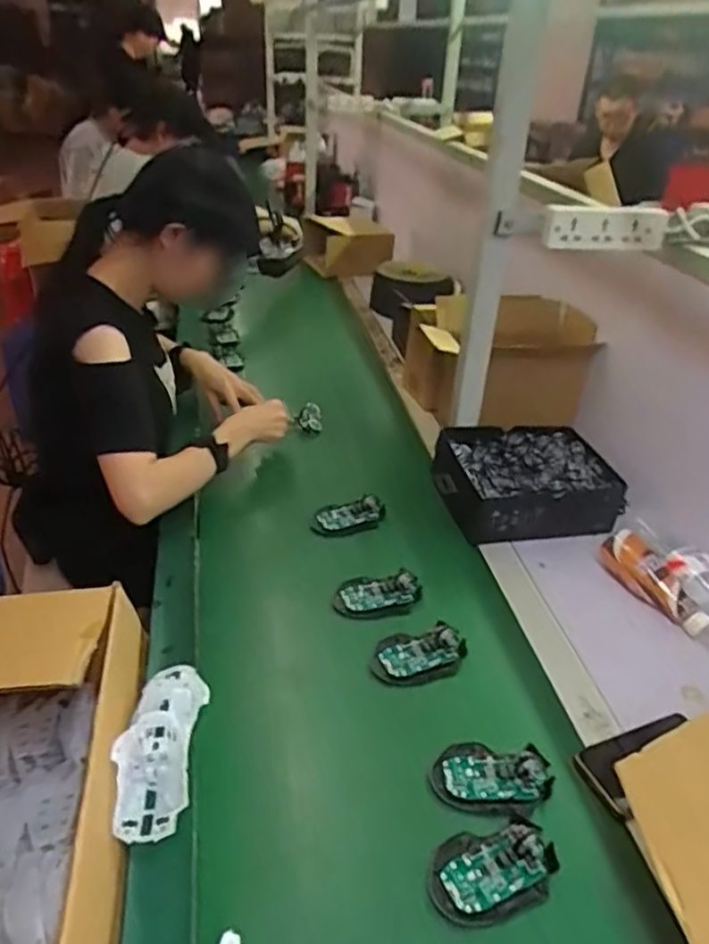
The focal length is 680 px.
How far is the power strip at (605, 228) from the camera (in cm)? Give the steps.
Edges: (543, 227), (667, 229)
True size: about 16.8 cm
Size in the image = sqrt((667 - 543)^2 + (229 - 227)^2) = 124 px
Distance from the camera = focal length * true size / size in the image = 680 * 16.8 / 124 = 92.1 cm
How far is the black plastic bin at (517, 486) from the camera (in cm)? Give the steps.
Edges: (436, 488), (624, 481)
True size: about 28.9 cm
Size in the image = sqrt((624 - 436)^2 + (488 - 481)^2) = 188 px
Distance from the camera = focal length * true size / size in the image = 680 * 28.9 / 188 = 104.5 cm
